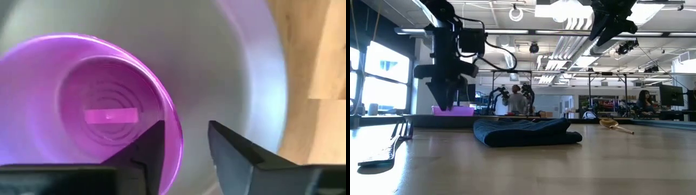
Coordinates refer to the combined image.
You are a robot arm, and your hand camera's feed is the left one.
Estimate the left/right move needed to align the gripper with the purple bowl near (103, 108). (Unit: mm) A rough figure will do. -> Left: 67 mm
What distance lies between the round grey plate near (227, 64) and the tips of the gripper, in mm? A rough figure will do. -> 62 mm
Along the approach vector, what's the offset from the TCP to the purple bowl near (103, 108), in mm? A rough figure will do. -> 32 mm
